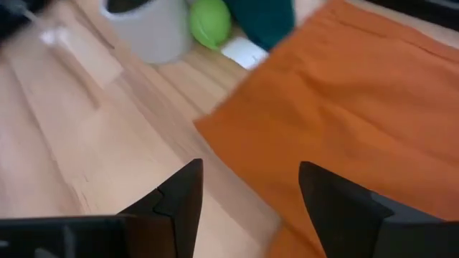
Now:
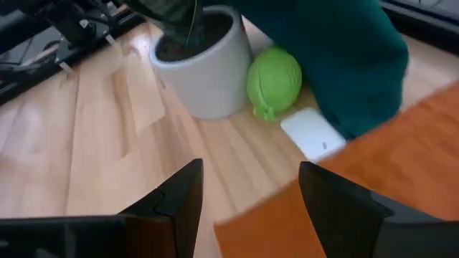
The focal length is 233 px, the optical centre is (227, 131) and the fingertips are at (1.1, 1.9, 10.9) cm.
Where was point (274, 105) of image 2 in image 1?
[214, 38]
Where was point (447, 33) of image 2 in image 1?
out of view
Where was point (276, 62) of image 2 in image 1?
[209, 4]
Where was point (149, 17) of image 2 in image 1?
out of view
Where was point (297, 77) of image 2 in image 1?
[226, 14]
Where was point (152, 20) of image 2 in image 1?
out of view
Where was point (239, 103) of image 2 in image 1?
[187, 43]
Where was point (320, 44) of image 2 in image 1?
out of view
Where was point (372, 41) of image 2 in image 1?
out of view
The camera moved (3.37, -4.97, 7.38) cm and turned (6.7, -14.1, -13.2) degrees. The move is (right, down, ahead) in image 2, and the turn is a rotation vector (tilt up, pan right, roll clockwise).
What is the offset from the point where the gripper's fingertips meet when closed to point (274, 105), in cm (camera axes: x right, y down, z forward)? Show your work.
Match in image 1: (214, 38)
Lens distortion: small
Corrected for the turn = (214, 38) rotated by (-6.7, 14.1, 13.2) degrees = (289, 72)
Parallax in y = 72 - 105 = -33 px
Pixels from centre = 72 - 131 = -59 px
Depth = (focal length × move down - pixels from centre × move ahead) / parallax = (233 × (-4.97) - (-59) × 7.38) / (-33) = (-1158.01 - (-435.42)) / (-33) = -722.59 / (-33) = 21.9 cm
Right of the camera = (x - centre x) × depth / focal length = (274 - 227) × 21.9 / 233 = 4.4 cm
Down from the camera = (y - centre y) × depth / focal length = (105 - 131) × 21.9 / 233 = -2.4 cm
Offset = (right, down, depth) - fingertips = (4.4, -2.4, 21.9) - (1.1, 1.9, 10.9) = (3.3, -4.3, 11.0) cm
Would the fingertips close on that exact spot? no
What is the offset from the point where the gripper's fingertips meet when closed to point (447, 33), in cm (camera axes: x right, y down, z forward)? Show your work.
Match in image 1: out of view, so can't triangulate
Depth by eye ≈ 20.3 cm
Right of the camera ≈ 19.4 cm
Down from the camera ≈ -8.6 cm
Offset = (right, down, depth) - fingertips = (19.4, -8.6, 20.3) - (1.1, 1.9, 10.9) = (18.3, -10.5, 9.4) cm
Would the fingertips close on that exact spot? no
